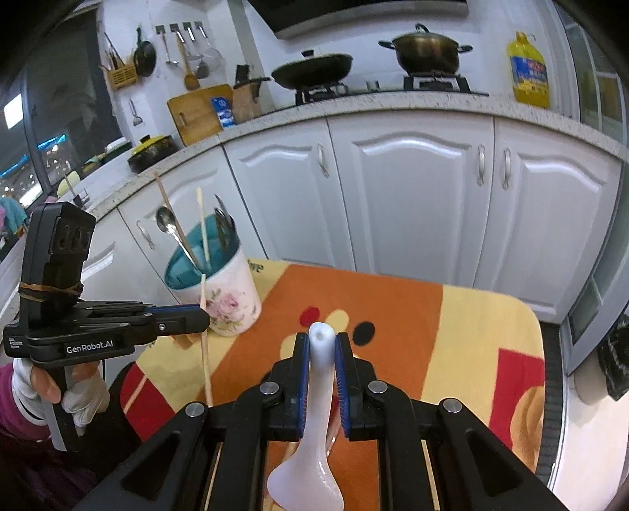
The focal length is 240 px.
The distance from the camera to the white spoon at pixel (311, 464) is 10.6 centimeters.
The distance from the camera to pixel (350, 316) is 31.8 centimeters.
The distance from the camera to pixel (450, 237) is 63.4 centimeters.
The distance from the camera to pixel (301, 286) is 38.5 centimeters.
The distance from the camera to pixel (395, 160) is 56.3 centimeters.
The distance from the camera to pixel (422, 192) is 59.0 centimeters.
